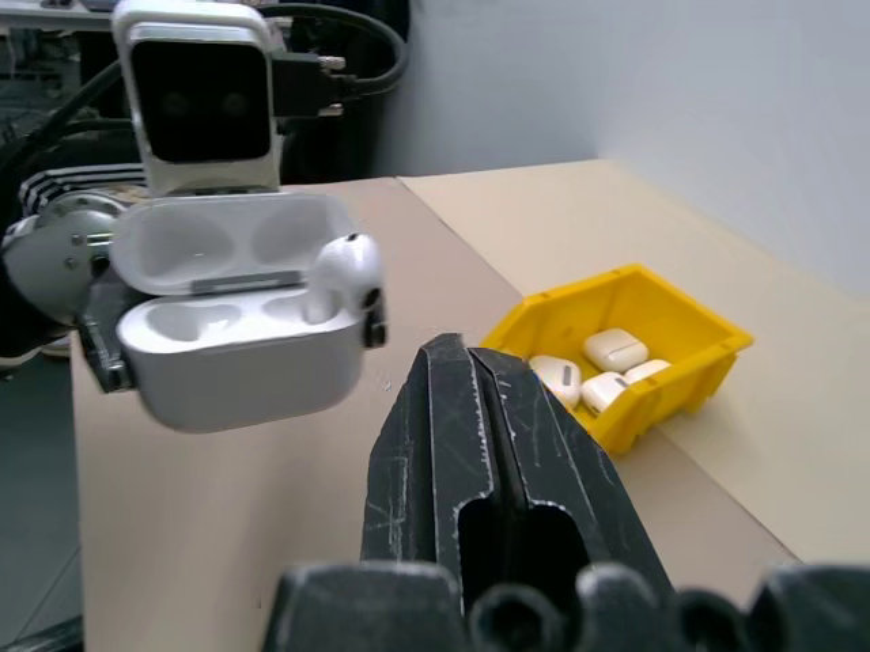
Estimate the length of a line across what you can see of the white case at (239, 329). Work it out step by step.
Real size ≈ 5.3 cm
Edges: (228, 196), (248, 424)
Size in the image = √((248 − 228)² + (424 − 196)²) = 229 px
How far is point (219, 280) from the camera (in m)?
0.125
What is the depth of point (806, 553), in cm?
32.1
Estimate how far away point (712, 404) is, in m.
0.413
